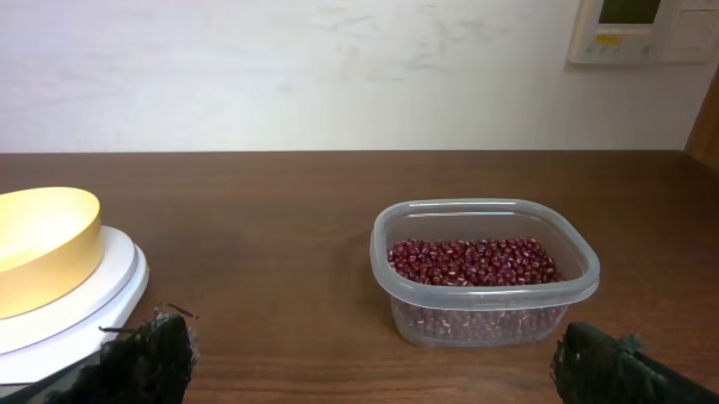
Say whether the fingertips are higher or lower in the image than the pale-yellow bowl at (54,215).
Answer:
lower
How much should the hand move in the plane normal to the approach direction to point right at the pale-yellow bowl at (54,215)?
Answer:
left by 27.9 centimetres and down by 8.0 centimetres
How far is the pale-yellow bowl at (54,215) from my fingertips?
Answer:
about 36.3 centimetres
